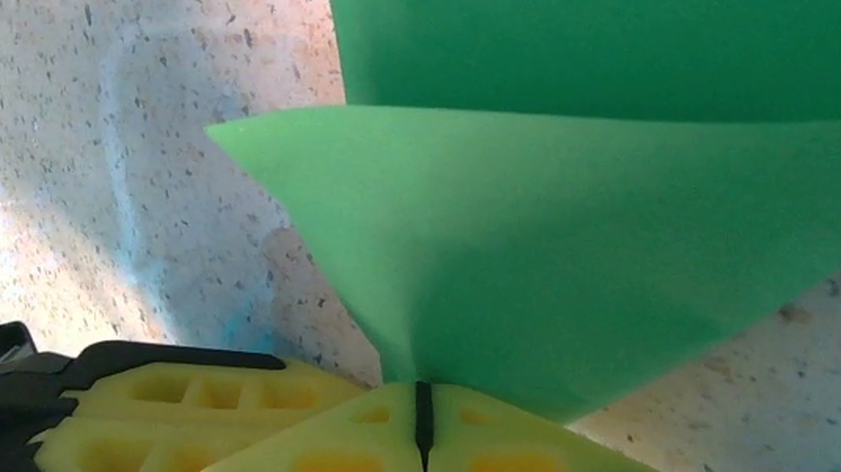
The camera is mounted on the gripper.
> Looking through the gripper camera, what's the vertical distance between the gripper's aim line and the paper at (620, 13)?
Up 5.9cm
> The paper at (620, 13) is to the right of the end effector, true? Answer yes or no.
Yes
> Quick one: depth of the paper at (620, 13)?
7.0cm
